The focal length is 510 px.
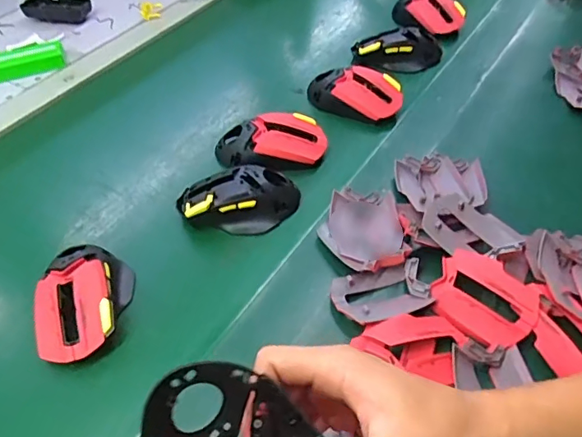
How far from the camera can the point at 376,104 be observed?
0.580 meters

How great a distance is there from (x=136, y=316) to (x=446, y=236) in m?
0.274

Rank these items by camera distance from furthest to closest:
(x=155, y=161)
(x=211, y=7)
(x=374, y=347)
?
(x=211, y=7) → (x=155, y=161) → (x=374, y=347)

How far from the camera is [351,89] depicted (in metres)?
0.585

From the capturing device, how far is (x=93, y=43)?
2.388ft

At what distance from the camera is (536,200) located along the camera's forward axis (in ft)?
1.666

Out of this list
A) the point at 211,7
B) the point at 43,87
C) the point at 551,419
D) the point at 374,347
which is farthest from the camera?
the point at 211,7

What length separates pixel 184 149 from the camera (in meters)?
0.570

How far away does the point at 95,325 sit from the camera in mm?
398

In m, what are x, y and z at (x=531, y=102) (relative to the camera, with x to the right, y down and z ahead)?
(0.277, -0.134, 0.590)

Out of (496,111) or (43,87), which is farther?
(43,87)

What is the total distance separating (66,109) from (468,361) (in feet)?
1.667

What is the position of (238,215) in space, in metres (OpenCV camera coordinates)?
(-0.049, -0.003, 0.478)

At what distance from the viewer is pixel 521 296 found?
39.5 cm

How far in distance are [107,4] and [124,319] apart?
1.974ft

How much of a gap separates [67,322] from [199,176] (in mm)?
200

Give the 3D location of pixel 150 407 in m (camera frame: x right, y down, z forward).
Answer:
(-0.063, 0.084, 0.227)

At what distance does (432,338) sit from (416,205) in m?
0.136

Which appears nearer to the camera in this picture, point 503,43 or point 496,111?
point 496,111

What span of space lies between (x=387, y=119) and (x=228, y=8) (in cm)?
43.7

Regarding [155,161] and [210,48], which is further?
[210,48]

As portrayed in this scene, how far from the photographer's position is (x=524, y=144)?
21.64 inches

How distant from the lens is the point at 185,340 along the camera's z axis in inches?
16.51
